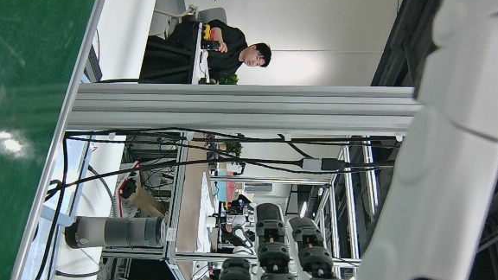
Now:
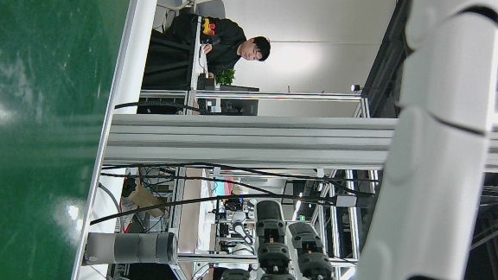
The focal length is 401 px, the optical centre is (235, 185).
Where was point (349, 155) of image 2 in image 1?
[313, 120]
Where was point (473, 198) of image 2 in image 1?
on the gripper
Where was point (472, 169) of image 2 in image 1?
on the gripper
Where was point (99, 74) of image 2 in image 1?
[68, 28]
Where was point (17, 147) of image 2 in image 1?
out of view
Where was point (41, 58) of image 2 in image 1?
out of view
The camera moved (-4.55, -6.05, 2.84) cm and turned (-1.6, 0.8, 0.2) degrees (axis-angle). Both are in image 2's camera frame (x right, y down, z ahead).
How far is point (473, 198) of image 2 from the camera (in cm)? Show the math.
Match in image 1: it moves with the camera, so can't triangulate
Estimated depth ≈ 6.5 cm
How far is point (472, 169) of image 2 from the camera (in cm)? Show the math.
Match in image 1: it moves with the camera, so can't triangulate
Estimated depth ≈ 6.4 cm
